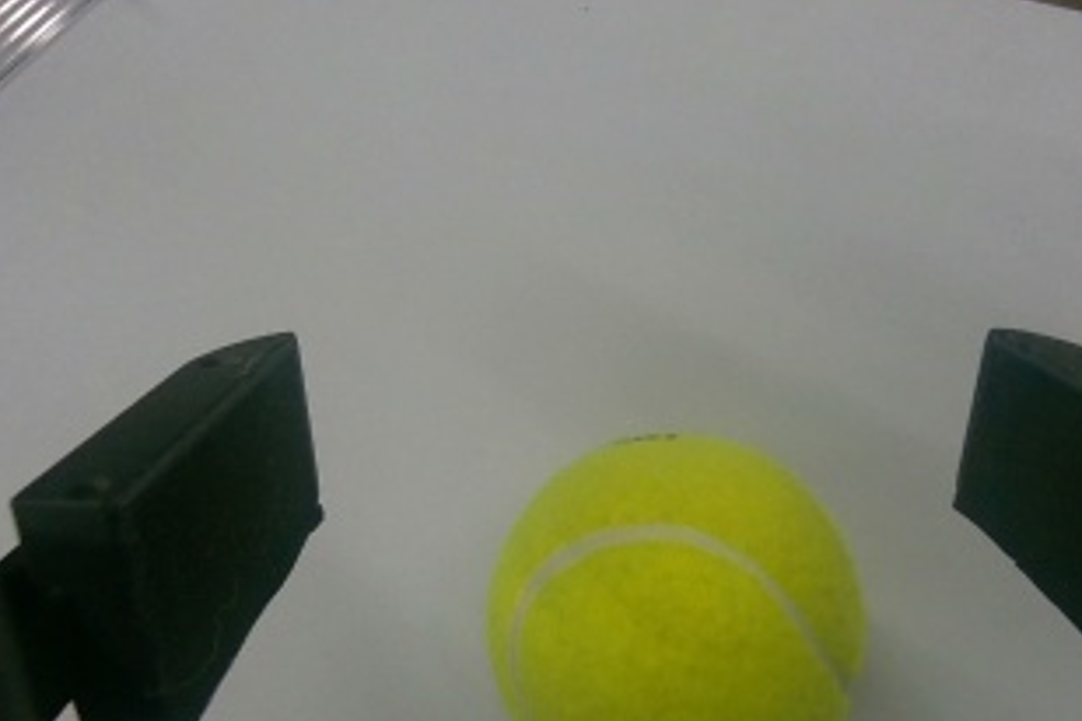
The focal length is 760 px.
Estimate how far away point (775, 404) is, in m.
0.19
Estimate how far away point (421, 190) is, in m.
0.24
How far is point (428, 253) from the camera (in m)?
0.23
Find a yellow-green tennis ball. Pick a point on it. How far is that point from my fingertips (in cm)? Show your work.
Where the fingertips would meet: pixel (643, 428), depth ≈ 11.2 cm
Yellow-green tennis ball: pixel (674, 610), depth ≈ 11.0 cm
Forward = object depth − fingertip depth = 11.0 − 11.2 = -0.2 cm
Right of the fingertips ≈ 0.4 cm
Down from the fingertips ≈ 2.6 cm
Total distance = √(forward² + right² + down²) = √((-0.2)² + 0.4² + 2.6²) = 2.6 cm
